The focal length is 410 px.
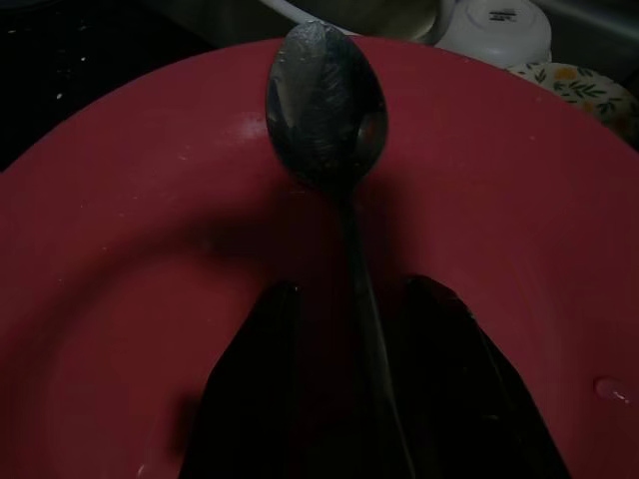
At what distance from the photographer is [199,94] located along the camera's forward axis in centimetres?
13.1

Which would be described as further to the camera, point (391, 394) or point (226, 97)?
point (226, 97)

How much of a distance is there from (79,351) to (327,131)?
3.58 inches

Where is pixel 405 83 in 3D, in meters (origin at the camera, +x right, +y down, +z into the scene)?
(0.027, -0.050, 0.132)

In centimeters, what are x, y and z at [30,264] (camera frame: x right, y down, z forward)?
(-8.0, 0.8, 11.2)

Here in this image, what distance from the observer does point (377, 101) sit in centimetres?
12.7

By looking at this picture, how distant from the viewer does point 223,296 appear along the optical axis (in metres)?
0.114

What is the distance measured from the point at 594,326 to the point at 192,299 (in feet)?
0.358

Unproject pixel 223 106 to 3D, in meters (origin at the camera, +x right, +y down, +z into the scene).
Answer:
(-0.032, -0.042, 0.132)

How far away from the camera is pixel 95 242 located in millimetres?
116

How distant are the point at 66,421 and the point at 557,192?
0.144m

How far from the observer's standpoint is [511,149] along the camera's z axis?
0.126m

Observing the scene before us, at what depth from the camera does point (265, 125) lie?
0.133m

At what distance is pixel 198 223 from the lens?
0.124 m

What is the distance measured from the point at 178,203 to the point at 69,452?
70 millimetres

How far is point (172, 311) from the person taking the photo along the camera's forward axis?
11.3 centimetres

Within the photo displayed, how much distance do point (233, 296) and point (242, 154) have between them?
48 mm

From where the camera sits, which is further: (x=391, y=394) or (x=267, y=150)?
(x=267, y=150)

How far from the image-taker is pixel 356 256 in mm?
103

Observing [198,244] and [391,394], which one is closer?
[391,394]
